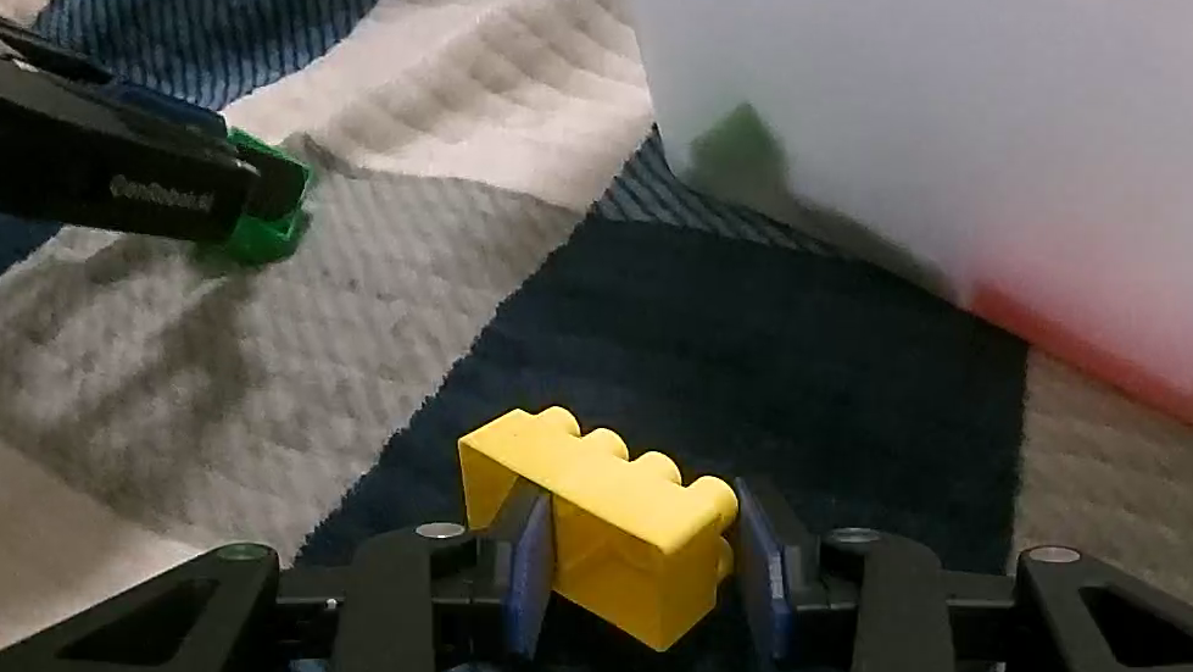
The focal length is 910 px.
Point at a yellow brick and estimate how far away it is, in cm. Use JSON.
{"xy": [620, 537], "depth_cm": 12.4}
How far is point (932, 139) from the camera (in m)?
0.203
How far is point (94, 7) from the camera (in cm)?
33.2
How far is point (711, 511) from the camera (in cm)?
12.6
